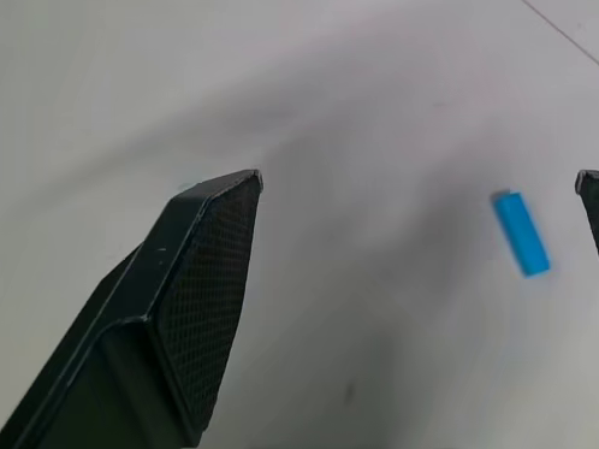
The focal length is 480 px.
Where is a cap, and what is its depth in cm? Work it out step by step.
Position in the image: (520, 231)
Endpoints: (502, 190), (541, 275)
Size in the image = √((541 - 502)² + (275 - 190)²) = 94 px
True size ≈ 3.7 cm
Depth = focal length · true size / size in the image = 480 · 3.7 / 94 = 18.9 cm
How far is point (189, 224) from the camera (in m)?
0.070
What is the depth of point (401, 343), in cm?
15.2
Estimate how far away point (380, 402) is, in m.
0.142
